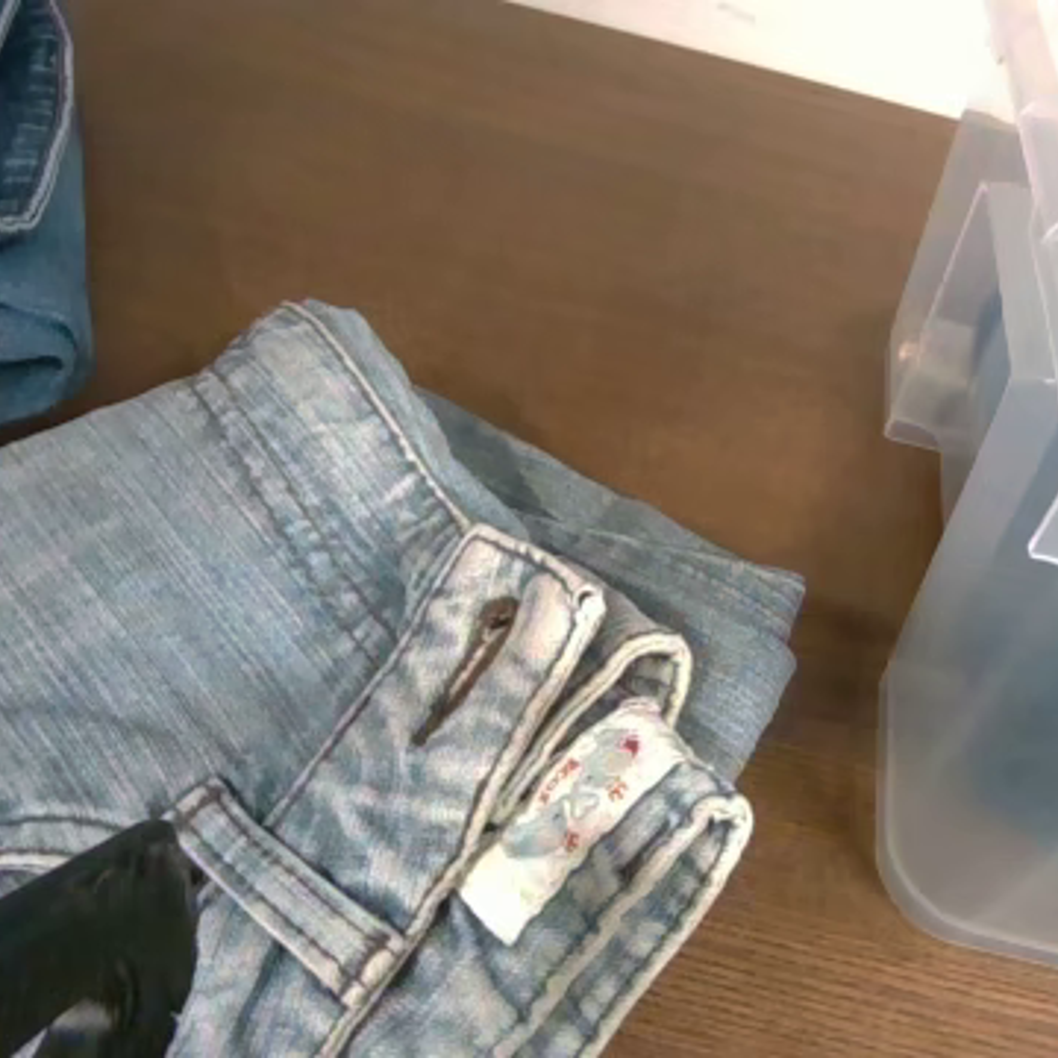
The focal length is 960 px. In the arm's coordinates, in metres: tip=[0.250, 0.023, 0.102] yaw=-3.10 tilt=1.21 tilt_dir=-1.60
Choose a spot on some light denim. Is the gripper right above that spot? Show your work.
Light denim: pixel (136, 630)
Where the gripper would land: below the image
Error right in the image ≈ -0.092 m
Error up in the image ≈ 0.074 m
Image right, in the arm's axes = (cos(yaw), sin(yaw)) = (cos(-3.10), sin(-3.10)) = (-0.999, -0.042)
Image up, in the arm's axes = (-sin(yaw), cos(yaw)) = (0.042, -0.999)
Move = error right · image right + error up · image up = -0.092 · (-0.999, -0.042) + 0.074 · (0.042, -0.999) = (0.095, -0.070) m
Target = tip + move = (0.250, 0.023) + (0.095, -0.070) = (0.345, -0.047) m
Distance to move = √(0.095² + (-0.070)²) = 0.118 m
Lined up (within 0.02 m)? 0.118 ≥ 0.02, so no
